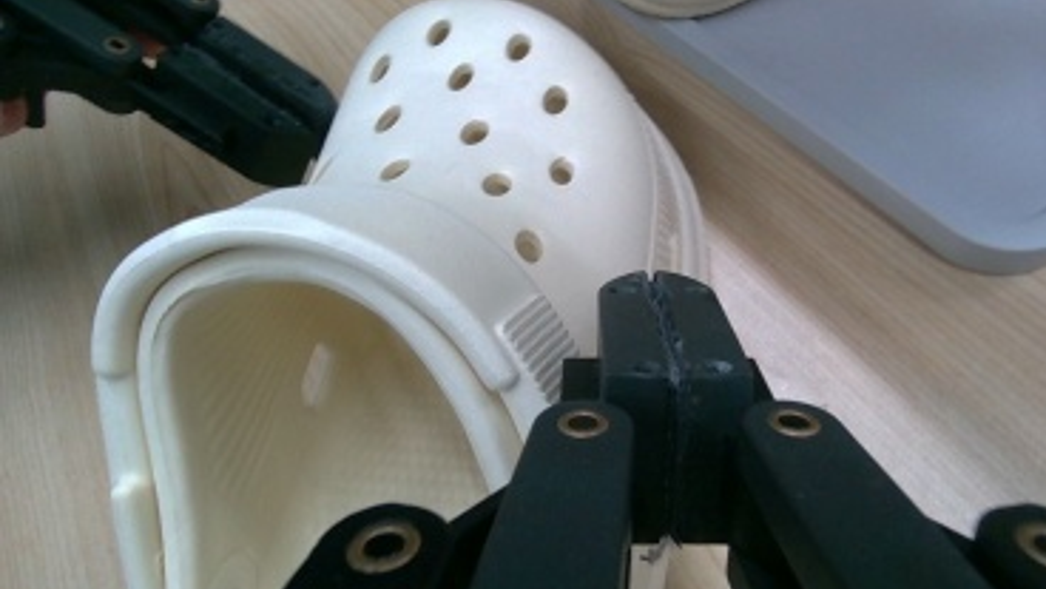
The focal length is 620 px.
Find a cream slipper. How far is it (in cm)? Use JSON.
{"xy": [339, 328], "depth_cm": 16.3}
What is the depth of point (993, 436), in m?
0.153
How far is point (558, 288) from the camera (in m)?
0.118
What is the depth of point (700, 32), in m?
0.226
